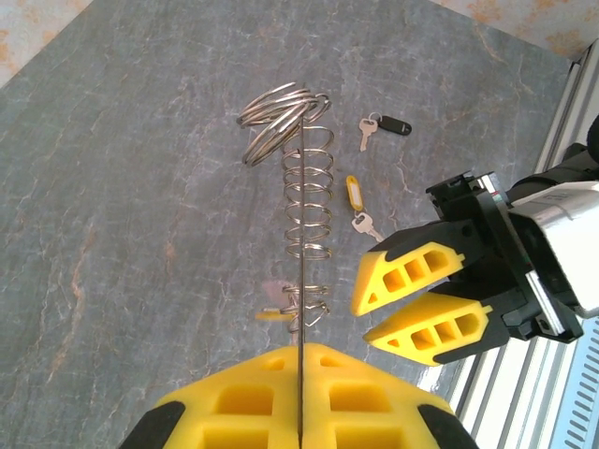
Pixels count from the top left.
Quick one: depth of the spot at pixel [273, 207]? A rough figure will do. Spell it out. four hundred seventy millimetres
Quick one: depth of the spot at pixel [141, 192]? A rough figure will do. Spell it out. four hundred seventy millimetres
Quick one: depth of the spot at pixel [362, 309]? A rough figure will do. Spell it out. one hundred ninety-seven millimetres
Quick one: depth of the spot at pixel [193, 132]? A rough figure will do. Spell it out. five hundred two millimetres
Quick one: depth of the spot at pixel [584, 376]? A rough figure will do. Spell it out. four hundred fourteen millimetres
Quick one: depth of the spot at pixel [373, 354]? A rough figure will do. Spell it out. four hundred fifteen millimetres
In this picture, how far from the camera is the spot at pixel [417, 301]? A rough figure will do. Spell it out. two hundred twenty-six millimetres
